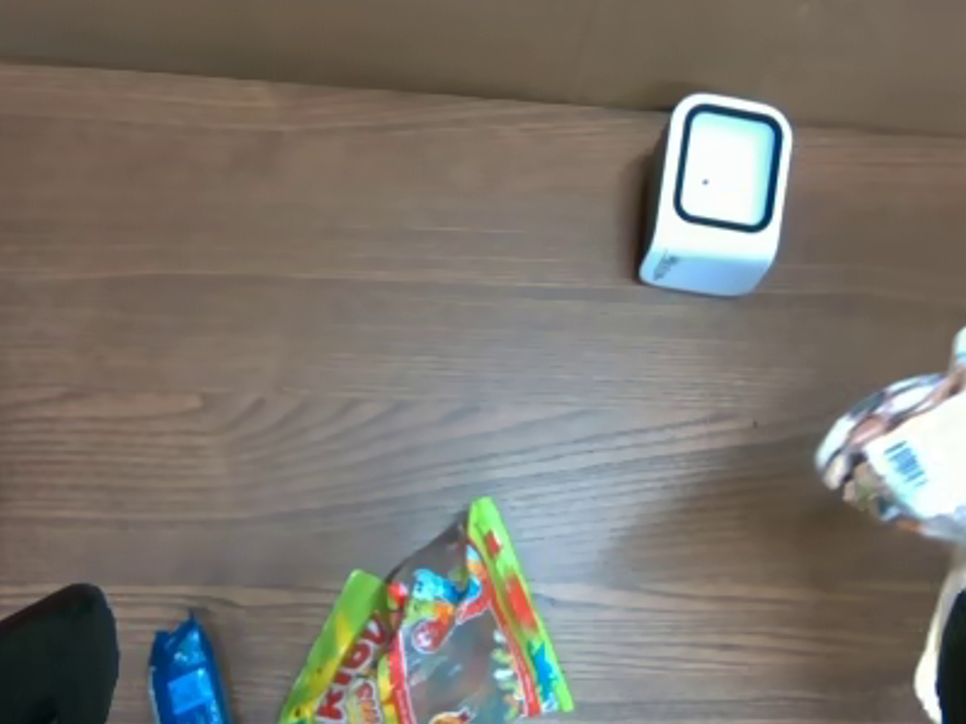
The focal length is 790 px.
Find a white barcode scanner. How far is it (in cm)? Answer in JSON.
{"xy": [727, 144], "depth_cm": 55.1}
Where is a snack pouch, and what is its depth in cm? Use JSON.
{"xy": [432, 667], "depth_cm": 44.5}
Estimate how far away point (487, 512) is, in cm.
47.6
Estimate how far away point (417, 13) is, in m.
0.560
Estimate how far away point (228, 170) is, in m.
0.579
